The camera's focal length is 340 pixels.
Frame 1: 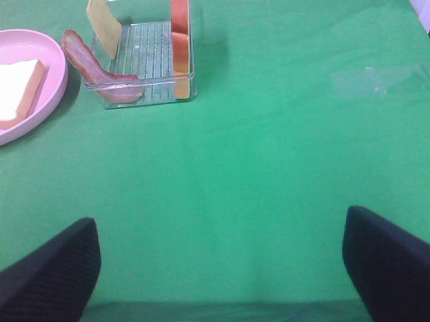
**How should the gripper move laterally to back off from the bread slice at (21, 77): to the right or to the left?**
right

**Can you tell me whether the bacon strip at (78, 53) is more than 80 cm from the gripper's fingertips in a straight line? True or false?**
false

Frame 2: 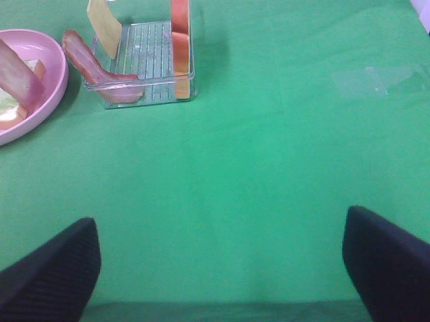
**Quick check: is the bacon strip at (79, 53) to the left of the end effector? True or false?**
true

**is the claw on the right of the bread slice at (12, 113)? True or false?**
true

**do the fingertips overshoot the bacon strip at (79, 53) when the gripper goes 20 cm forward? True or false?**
false

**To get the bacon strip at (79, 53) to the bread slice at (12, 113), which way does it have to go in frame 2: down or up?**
down

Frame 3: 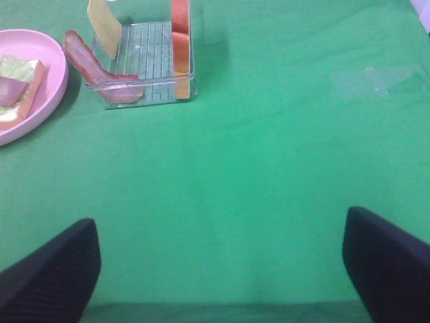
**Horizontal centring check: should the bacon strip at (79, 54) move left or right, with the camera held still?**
right

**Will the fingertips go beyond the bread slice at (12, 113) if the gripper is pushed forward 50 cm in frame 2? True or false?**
true

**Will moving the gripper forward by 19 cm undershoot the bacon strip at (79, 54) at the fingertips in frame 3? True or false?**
true

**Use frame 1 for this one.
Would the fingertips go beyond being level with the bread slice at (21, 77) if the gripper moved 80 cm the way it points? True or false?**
true

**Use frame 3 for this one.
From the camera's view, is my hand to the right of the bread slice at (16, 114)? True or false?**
true

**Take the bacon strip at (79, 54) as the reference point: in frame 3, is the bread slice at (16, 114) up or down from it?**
down

